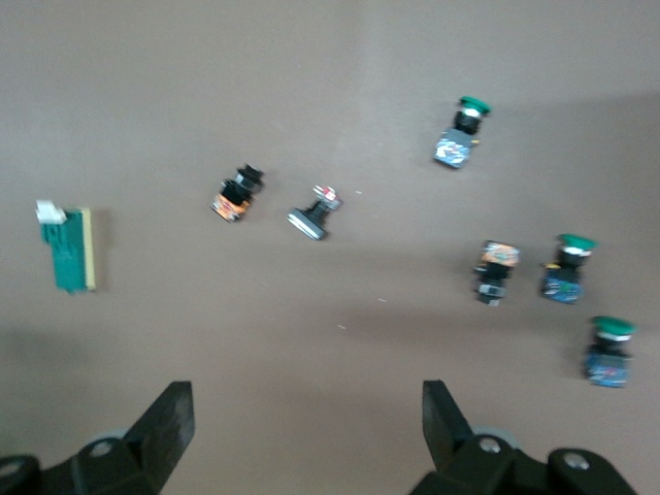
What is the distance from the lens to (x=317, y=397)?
57.1 cm

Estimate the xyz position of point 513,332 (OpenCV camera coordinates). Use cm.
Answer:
(23.1, 10.7, 50.9)

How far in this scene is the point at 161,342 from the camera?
60.6 centimetres

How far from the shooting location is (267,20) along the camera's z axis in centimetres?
50.8

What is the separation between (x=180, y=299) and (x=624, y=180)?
1.967ft

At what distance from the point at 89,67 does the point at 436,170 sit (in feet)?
1.657

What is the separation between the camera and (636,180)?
459 millimetres

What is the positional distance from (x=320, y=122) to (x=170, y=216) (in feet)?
0.828

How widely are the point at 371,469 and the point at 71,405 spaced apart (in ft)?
1.642

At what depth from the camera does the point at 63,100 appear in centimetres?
57.5

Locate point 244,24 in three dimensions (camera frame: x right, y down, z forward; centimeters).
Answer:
(-11.4, -29.2, 51.3)

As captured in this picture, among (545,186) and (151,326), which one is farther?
(151,326)

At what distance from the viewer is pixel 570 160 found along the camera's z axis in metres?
0.468

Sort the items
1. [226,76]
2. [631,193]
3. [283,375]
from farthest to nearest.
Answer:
[283,375] → [226,76] → [631,193]

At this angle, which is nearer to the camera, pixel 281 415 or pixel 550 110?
pixel 550 110

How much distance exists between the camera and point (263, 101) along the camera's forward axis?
1.719 ft

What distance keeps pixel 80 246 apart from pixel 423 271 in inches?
19.38

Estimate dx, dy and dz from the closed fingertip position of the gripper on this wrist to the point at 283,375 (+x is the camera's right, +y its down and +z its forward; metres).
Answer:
(-0.061, 0.124, 0.412)

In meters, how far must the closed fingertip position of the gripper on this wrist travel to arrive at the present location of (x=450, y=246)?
0.385

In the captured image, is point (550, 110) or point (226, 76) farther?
point (226, 76)

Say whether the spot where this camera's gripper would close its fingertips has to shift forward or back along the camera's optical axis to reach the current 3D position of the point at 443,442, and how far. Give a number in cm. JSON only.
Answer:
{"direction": "back", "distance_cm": 4.4}

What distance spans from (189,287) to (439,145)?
397 mm

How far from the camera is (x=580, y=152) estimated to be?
46.5cm

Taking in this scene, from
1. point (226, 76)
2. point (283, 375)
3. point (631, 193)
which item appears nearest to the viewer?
point (631, 193)

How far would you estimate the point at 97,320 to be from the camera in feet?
2.038

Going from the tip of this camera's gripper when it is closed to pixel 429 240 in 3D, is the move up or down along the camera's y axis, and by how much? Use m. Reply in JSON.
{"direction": "up", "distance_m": 0.070}

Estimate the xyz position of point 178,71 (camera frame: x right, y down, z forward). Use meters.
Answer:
(-0.209, -0.241, 0.538)
